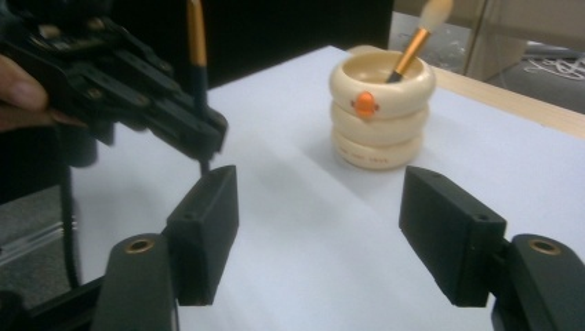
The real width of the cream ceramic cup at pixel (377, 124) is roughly 9.6 cm.
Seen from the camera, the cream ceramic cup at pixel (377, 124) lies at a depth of 28.2 cm.
